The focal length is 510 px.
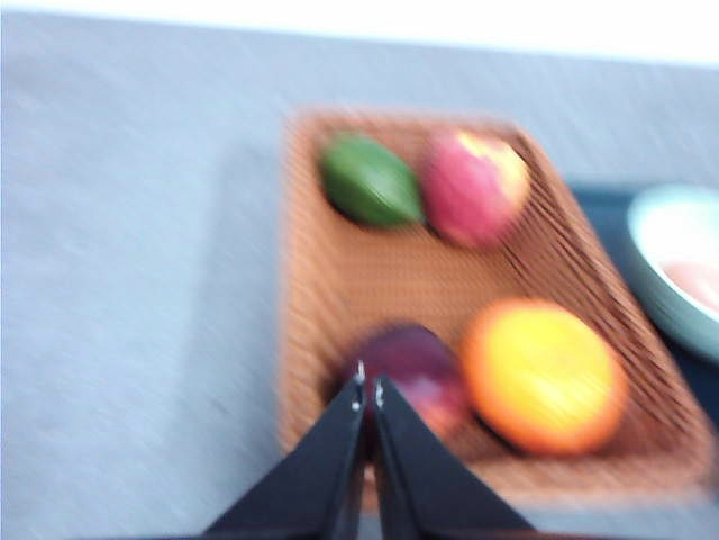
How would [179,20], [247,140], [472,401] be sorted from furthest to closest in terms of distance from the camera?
[179,20] → [247,140] → [472,401]

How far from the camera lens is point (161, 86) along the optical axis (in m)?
0.537

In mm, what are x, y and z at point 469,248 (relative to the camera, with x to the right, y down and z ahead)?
(73, -16, 390)

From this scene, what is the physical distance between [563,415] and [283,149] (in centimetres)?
35.1

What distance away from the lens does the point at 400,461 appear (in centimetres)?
8.6

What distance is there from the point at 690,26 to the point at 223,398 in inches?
30.96

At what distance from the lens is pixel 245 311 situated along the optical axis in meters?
0.338

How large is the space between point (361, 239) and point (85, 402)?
0.204 meters

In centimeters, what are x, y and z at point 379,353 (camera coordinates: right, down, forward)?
(0.2, 4.0, 24.1)

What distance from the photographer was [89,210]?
38.9 centimetres

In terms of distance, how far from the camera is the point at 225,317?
1.091 feet

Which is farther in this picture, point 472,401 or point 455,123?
point 455,123

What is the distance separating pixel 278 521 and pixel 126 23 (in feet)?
2.367

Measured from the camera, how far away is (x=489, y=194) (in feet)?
1.122

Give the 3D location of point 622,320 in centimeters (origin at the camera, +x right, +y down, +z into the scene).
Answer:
(14.0, 2.9, 28.9)

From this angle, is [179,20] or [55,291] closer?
[55,291]

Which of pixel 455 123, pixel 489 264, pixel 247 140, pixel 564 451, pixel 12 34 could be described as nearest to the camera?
pixel 564 451

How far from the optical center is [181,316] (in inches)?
12.96

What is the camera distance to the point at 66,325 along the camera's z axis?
31.4cm

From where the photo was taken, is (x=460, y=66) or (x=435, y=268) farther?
(x=460, y=66)

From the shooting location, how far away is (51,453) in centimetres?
25.9

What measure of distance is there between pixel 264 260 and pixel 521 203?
0.618 ft

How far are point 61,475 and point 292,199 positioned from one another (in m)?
0.192
